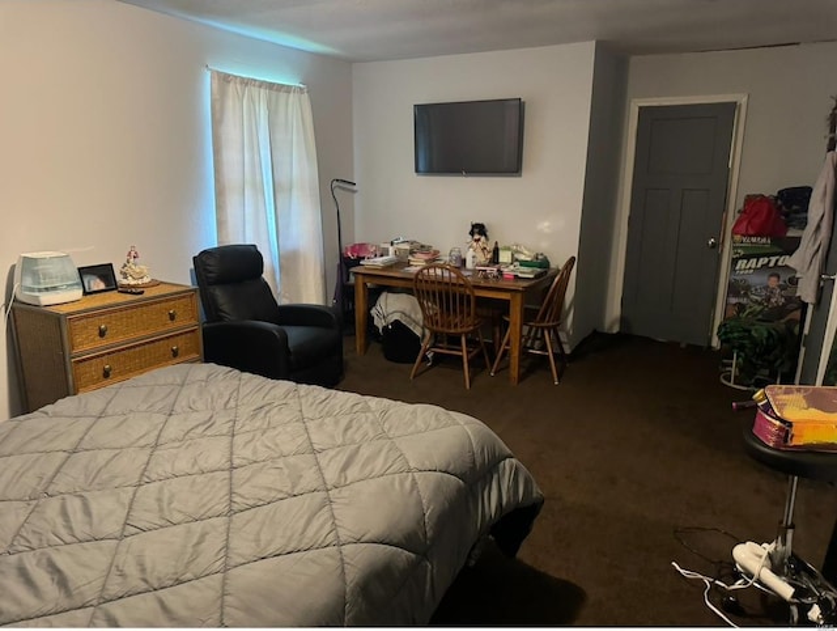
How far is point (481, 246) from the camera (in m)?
4.805
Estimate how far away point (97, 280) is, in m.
3.133
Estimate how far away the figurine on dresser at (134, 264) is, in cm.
327.3
